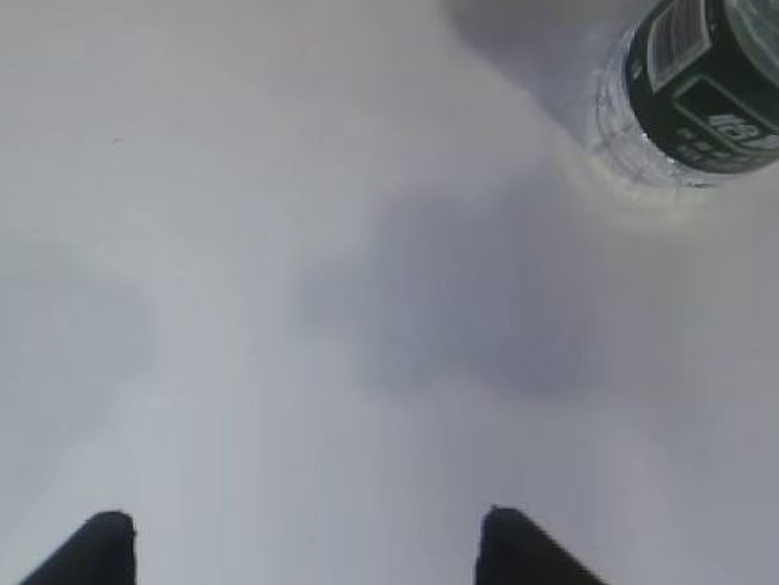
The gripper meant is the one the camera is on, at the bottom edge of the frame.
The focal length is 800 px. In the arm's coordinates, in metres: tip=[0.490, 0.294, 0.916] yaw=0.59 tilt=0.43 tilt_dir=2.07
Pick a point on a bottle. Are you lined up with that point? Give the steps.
Bottle: pixel (705, 86)
Going straight down, the gripper lands at: (283, 477)
Gap right in the picture ≈ 0.106 m
Gap up in the picture ≈ 0.107 m
Picture right, in the arm's axes = (cos(yaw), sin(yaw)) = (cos(0.59), sin(0.59)) = (0.831, 0.556)
Picture up, in the arm's axes = (-sin(yaw), cos(yaw)) = (-0.556, 0.831)
Move = gap right × picture right + gap up × picture up = 0.106 × (0.831, 0.556) + 0.107 × (-0.556, 0.831) = (0.029, 0.148) m
Goal = tip + move = (0.490, 0.294) + (0.029, 0.148) = (0.519, 0.442) m
Length of the move = √(0.029² + 0.148²) = 0.151 m
Lined up (within 0.02 m)? 0.151 ≥ 0.02, so no
